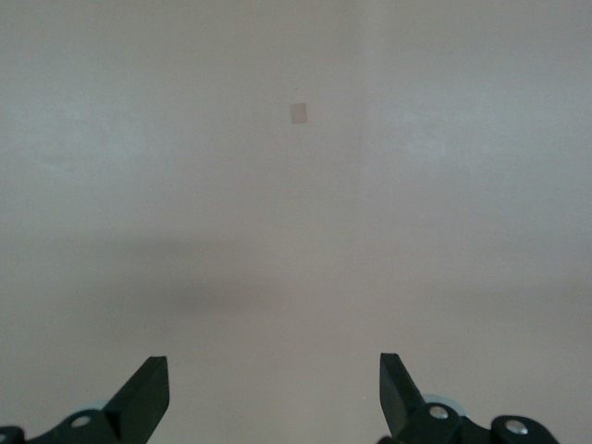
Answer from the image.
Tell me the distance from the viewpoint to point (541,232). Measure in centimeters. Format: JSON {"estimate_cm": 55.3}
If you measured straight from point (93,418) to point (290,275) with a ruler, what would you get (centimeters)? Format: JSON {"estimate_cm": 46.6}
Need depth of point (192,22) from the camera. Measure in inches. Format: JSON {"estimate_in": 20.3}
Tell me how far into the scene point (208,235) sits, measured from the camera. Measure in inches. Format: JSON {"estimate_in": 22.0}
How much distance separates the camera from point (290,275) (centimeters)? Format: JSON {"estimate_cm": 56.8}
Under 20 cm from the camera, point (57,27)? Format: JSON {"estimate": false}
